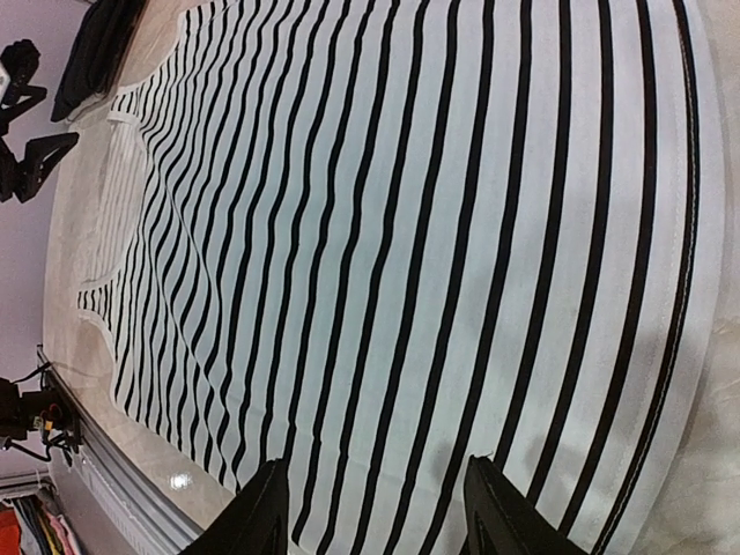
1. How should I move, left or right, to get my gripper in line with the striped garment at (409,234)?
Right
2. Robot self-check: advance 45 millimeters in gripper direction; still short of the striped garment? Yes or no?
Yes
3. Which direction along the image's vertical axis must the gripper shift to point at the striped garment?
Up
